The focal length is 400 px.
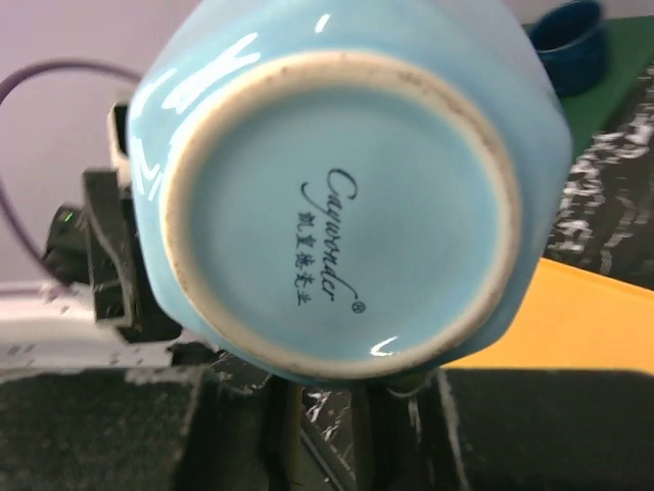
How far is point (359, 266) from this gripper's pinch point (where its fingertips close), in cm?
7.7

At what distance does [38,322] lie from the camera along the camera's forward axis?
0.381 m

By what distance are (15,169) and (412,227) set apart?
745mm

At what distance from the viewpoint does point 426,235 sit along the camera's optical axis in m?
0.073

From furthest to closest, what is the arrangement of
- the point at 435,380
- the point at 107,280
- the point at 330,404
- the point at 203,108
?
the point at 330,404 > the point at 107,280 > the point at 203,108 > the point at 435,380

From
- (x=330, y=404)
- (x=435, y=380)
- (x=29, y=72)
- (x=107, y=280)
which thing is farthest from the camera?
(x=29, y=72)

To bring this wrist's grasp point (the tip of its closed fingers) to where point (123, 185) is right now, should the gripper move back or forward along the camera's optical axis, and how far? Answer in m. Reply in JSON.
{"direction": "forward", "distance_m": 0.108}

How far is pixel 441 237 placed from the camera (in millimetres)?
73

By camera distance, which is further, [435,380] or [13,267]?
[13,267]

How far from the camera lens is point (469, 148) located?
0.066 meters

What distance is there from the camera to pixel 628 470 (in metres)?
0.030

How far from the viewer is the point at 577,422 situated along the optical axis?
0.104ft

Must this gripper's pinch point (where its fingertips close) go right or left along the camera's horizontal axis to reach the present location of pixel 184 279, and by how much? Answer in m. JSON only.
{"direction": "left", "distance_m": 0.025}

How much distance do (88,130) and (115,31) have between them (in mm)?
160

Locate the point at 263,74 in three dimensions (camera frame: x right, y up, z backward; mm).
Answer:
(-11, 28, -63)

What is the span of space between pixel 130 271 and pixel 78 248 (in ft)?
0.395

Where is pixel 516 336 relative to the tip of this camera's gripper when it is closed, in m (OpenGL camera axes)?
(0.201, -0.073, -0.279)

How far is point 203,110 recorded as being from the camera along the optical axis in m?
0.065

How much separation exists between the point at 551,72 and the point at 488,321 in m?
0.553

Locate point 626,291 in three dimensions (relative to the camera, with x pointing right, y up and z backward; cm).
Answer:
(28.8, -4.0, -38.5)

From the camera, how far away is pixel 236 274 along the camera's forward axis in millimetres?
76

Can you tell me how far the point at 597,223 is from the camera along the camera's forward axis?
0.440m

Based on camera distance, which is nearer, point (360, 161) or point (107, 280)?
point (360, 161)

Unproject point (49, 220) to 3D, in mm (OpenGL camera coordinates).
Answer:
(-469, 49, -659)

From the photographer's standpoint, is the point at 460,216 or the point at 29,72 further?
the point at 29,72

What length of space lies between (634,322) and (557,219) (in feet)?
0.477
